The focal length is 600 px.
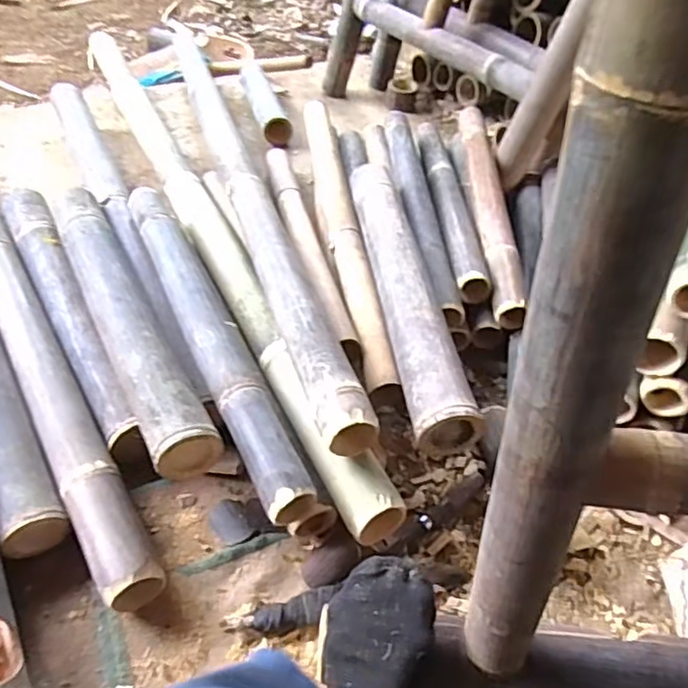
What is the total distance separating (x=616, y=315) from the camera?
30.0cm

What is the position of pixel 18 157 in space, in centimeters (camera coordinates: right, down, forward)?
(-71.5, -41.1, 131.4)

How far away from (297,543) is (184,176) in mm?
769

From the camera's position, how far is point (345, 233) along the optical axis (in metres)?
1.02

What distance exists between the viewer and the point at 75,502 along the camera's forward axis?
0.70 metres

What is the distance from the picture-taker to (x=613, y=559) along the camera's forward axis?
755 millimetres

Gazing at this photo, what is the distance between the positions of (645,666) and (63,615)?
61.1 centimetres

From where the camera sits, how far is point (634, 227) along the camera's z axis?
0.888 feet

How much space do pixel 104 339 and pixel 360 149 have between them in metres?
0.73

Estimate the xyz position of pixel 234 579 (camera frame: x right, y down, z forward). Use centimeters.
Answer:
(-12.9, 27.9, 70.7)

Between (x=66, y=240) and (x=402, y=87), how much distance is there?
1.02 meters

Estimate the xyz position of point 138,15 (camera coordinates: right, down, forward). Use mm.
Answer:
(-810, -1291, 2353)

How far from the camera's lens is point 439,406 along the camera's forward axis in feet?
2.34

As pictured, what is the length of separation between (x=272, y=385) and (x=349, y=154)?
0.65 metres

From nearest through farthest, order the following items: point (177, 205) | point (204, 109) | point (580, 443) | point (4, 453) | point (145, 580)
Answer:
point (580, 443) < point (145, 580) < point (4, 453) < point (177, 205) < point (204, 109)

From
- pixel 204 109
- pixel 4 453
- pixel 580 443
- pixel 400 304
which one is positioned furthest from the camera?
pixel 204 109

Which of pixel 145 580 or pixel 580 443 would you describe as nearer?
pixel 580 443

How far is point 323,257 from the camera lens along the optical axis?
1.02 m

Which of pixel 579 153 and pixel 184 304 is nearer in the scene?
pixel 579 153

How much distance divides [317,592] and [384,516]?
0.12 metres

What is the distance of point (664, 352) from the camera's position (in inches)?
31.41

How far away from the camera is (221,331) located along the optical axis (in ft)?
2.70

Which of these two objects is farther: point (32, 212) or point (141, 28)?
point (141, 28)
